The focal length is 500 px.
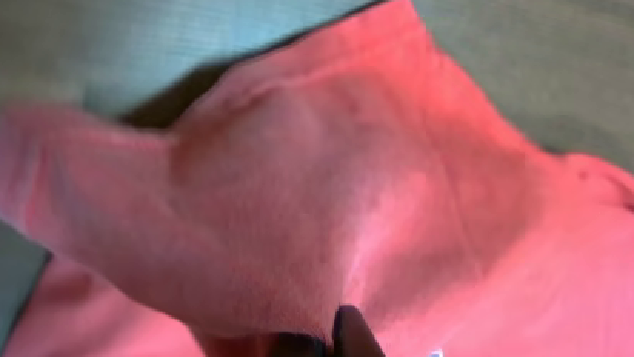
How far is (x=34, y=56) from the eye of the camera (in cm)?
17.3

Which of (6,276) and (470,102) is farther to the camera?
(470,102)

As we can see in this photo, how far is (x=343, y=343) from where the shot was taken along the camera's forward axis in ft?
0.24

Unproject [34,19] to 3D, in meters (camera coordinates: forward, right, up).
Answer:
(0.171, -0.097, 0.055)

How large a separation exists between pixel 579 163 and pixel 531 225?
47 millimetres

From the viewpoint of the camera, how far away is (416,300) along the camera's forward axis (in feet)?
0.78

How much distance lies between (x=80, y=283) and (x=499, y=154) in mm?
198

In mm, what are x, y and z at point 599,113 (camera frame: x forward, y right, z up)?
(274, 159, 37)

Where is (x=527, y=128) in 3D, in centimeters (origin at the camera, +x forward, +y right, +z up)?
(25.7, 11.0, 2.6)

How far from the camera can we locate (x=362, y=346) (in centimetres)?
7.4

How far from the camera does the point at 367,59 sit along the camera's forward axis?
0.22m

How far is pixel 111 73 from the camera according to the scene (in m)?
0.18

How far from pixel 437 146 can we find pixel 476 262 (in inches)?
2.45

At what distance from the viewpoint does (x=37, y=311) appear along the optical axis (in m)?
0.19

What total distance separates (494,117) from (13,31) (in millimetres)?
209

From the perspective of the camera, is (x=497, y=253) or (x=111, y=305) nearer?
(x=111, y=305)

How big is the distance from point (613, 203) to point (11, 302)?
1.000ft

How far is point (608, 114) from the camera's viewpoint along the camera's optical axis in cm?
27.6

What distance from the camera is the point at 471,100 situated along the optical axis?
24.0 cm

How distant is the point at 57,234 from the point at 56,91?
0.166 feet

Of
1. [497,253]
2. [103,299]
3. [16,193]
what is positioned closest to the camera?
[16,193]

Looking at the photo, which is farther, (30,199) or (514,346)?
(514,346)

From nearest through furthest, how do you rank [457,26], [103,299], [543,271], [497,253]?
[103,299], [457,26], [497,253], [543,271]
